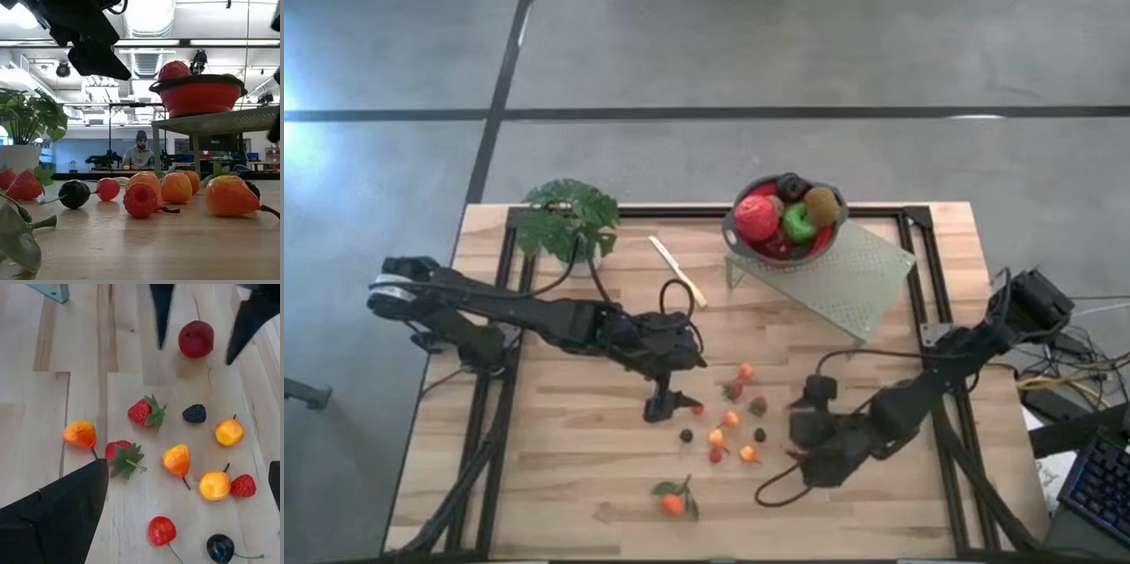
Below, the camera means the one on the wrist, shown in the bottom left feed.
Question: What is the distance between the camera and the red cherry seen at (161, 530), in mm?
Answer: 223 mm

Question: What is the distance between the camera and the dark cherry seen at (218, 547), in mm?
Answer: 225 mm

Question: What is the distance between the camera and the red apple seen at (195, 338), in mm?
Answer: 312 mm

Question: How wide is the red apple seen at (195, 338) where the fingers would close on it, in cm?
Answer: 4.4 cm

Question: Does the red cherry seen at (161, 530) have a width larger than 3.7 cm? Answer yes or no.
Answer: No

